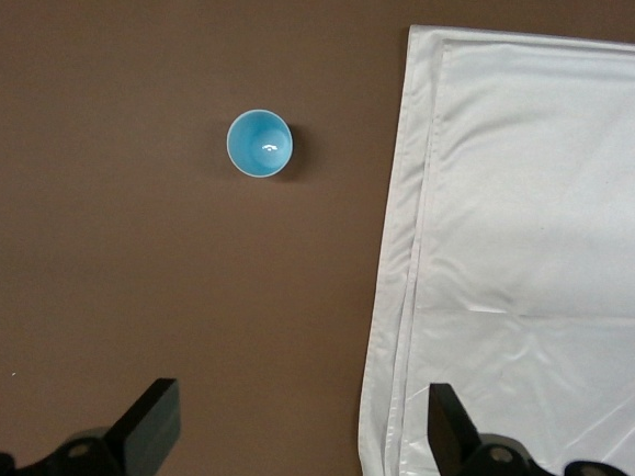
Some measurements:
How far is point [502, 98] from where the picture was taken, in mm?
542 mm.
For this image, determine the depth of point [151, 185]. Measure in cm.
58.9 cm.
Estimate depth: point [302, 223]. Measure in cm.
58.3 cm.
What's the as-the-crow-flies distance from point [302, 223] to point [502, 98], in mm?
309 mm.
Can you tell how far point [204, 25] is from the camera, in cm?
55.7 cm.
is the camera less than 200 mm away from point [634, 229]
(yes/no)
No.
